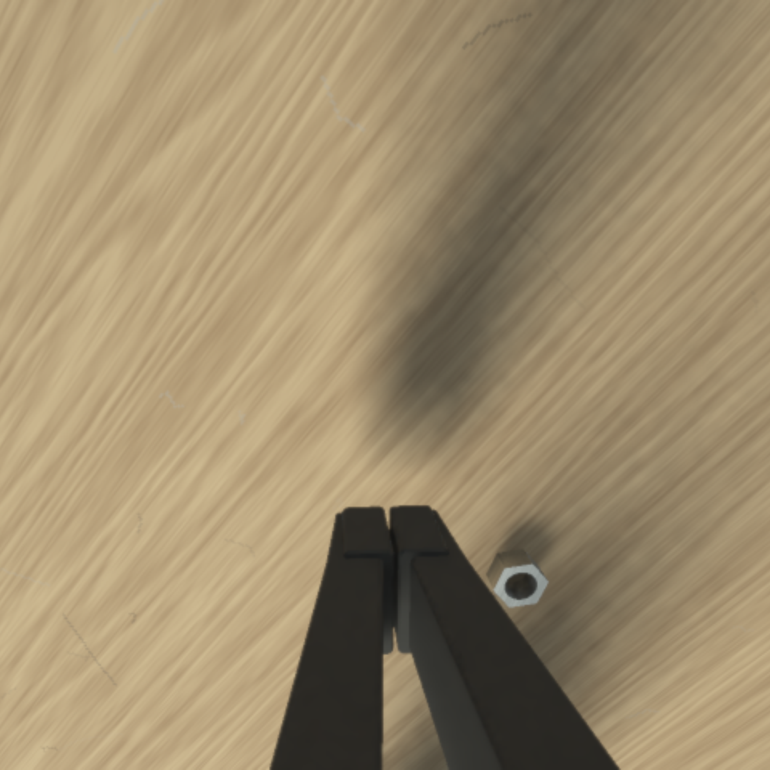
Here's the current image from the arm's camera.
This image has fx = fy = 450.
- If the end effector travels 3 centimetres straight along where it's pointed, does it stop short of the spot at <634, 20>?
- nope
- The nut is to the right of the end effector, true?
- yep
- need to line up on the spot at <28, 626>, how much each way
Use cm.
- left: 10.5 centimetres / down: 4.1 centimetres
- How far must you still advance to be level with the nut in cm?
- 1.6 centimetres
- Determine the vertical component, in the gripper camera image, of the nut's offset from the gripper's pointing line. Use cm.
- down: 2.3 centimetres
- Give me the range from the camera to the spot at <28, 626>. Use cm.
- 13.7 centimetres
